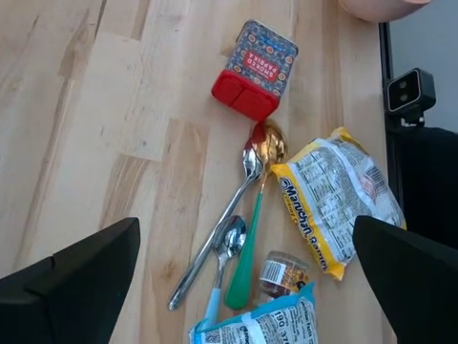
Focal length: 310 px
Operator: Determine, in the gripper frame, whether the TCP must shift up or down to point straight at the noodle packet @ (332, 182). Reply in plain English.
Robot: Move down.
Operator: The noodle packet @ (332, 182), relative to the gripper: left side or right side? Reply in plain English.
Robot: Right, I think.
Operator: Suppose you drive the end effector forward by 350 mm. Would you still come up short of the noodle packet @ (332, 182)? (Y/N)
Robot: N.
